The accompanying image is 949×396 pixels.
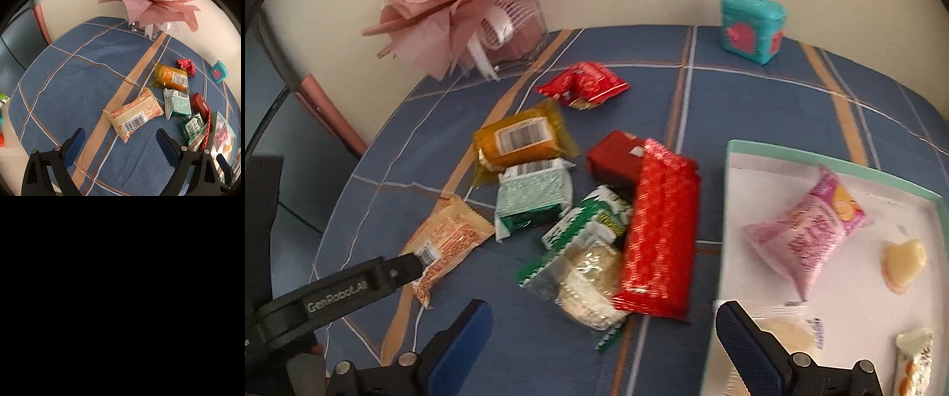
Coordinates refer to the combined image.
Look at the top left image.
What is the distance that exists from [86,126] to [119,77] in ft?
0.423

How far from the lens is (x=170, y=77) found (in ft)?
0.564

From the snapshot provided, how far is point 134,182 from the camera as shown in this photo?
0.131 m

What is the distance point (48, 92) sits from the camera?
0.186 meters

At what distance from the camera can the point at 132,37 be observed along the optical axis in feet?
0.891

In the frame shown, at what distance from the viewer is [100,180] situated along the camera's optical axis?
130 mm

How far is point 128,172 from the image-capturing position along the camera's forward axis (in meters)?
0.140

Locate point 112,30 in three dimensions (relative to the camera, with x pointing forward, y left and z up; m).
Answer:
(0.289, 0.030, 0.294)

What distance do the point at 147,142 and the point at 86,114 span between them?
0.133 meters

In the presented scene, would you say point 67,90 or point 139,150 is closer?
point 139,150

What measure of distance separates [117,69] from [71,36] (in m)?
0.288

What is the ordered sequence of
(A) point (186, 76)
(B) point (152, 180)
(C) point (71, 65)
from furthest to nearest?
(C) point (71, 65)
(A) point (186, 76)
(B) point (152, 180)

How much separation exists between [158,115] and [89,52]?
9.73 inches

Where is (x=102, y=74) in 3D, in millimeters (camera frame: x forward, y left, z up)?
(206, 41, 69)

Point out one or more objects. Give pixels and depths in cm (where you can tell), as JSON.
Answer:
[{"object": "tray", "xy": [219, 114]}, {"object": "tan barcoded snack packet", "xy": [134, 116], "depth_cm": 14.2}, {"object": "blue plaid tablecloth", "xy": [72, 90], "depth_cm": 18.9}]

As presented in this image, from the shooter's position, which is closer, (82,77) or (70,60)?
(82,77)

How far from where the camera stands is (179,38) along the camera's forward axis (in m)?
0.304

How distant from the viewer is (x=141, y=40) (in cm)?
26.7
